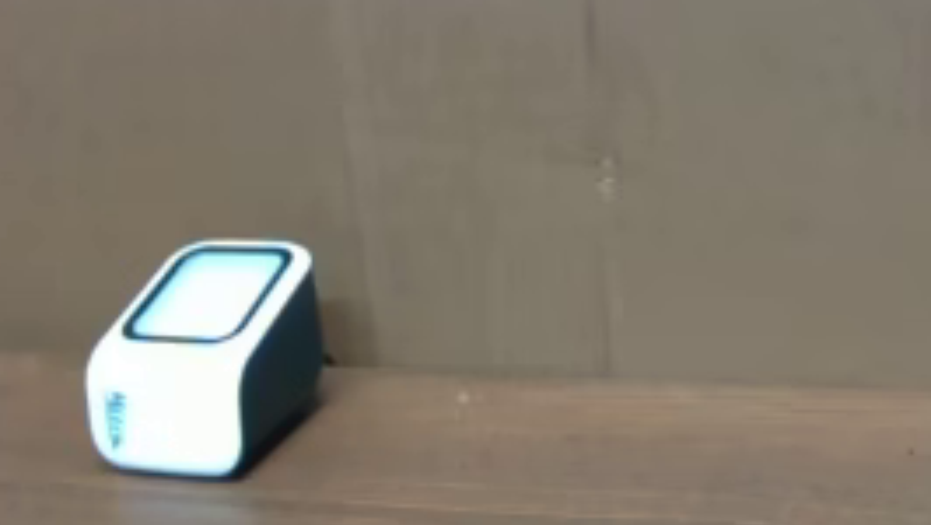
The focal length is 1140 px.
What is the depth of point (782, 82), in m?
0.564
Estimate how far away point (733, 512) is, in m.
0.510
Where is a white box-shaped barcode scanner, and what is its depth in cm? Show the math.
Pixel: (204, 365)
Edge pixels: (92, 358), (320, 358)
Size in the image = 320 - 92 = 228 px
Physical size: about 11.6 cm
Distance = focal length * physical size / size in the image = 1140 * 11.6 / 228 = 58.0 cm
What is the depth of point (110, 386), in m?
0.566
